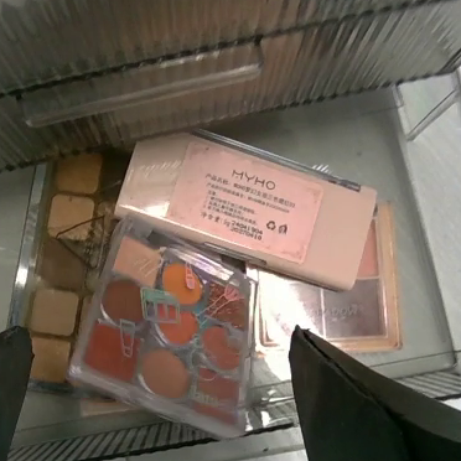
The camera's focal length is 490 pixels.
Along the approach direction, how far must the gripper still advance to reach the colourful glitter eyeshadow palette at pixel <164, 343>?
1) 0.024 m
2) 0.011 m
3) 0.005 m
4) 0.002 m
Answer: 1
